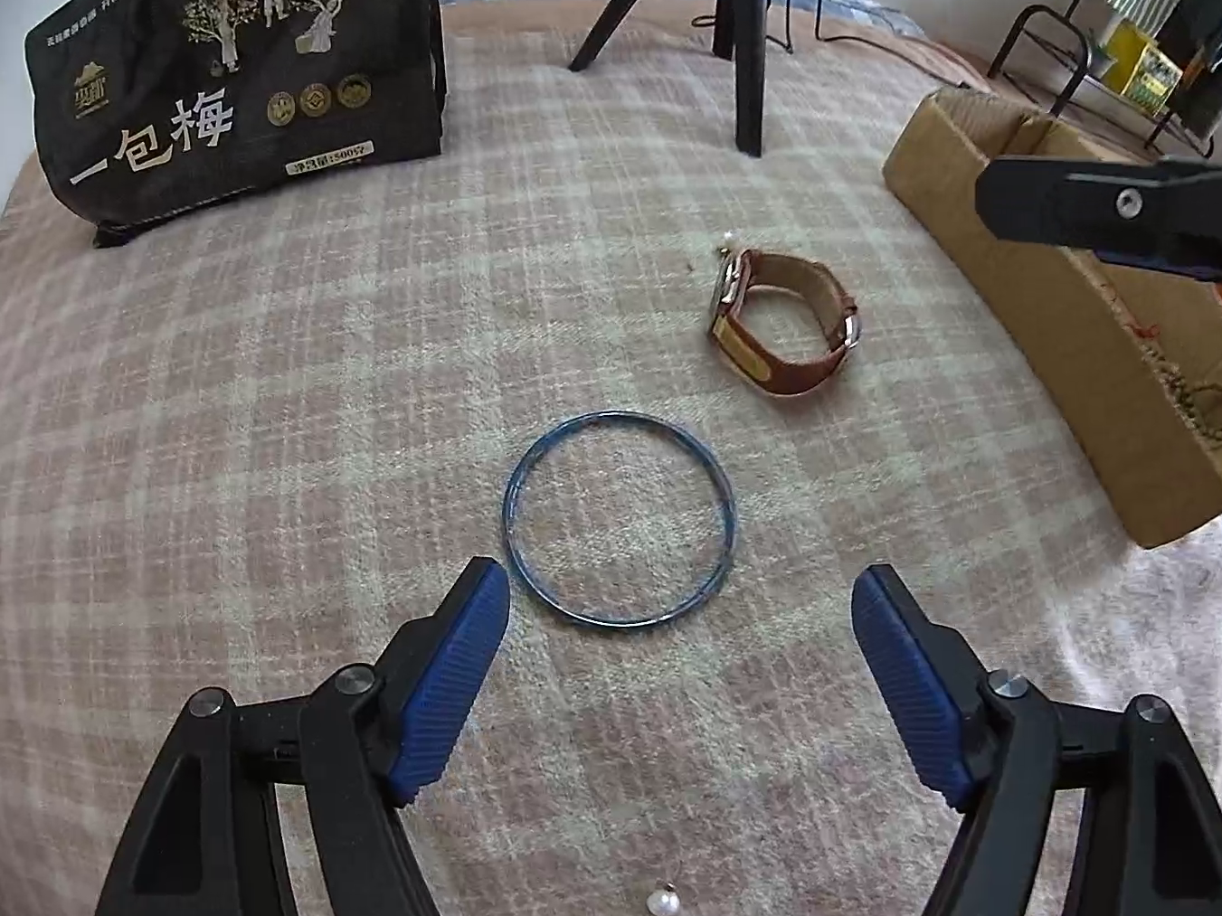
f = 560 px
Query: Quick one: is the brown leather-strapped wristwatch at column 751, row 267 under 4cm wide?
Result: No
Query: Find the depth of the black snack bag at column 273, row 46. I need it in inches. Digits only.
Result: 6.1
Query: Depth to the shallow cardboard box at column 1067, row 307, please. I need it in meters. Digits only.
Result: 0.200
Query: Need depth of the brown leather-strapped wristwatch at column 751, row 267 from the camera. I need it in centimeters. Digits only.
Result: 21.1
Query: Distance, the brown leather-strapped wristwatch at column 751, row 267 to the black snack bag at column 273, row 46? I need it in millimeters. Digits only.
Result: 241
